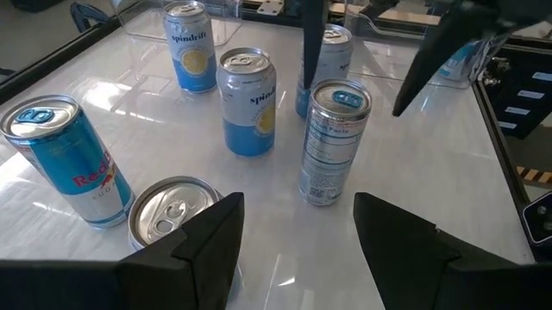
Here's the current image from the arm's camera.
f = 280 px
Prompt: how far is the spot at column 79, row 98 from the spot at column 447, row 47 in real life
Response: 50.1 cm

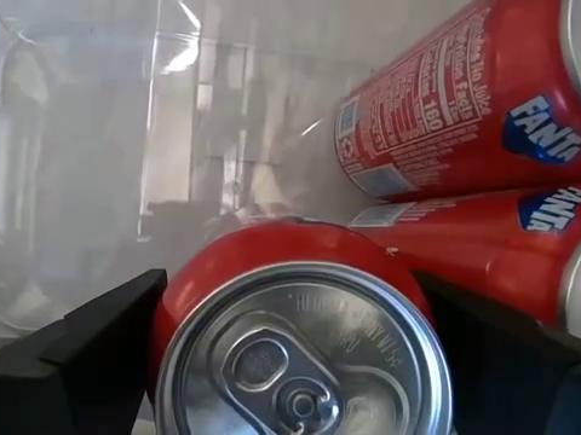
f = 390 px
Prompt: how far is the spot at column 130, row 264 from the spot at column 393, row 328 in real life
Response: 14.8 cm

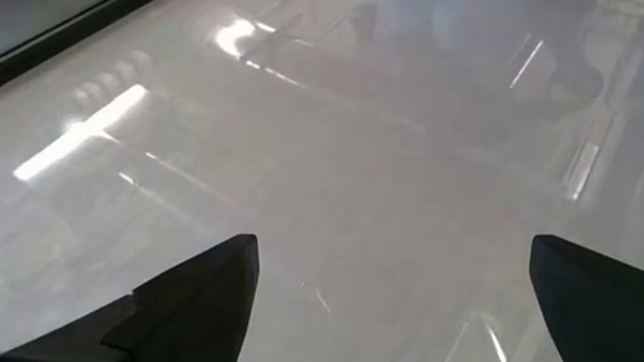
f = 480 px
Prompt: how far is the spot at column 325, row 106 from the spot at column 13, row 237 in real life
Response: 25.0 cm

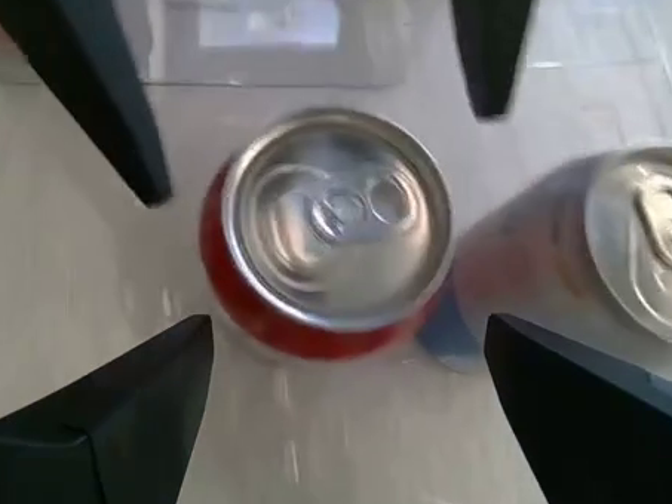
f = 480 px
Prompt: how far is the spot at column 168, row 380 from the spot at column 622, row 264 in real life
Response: 11.0 cm

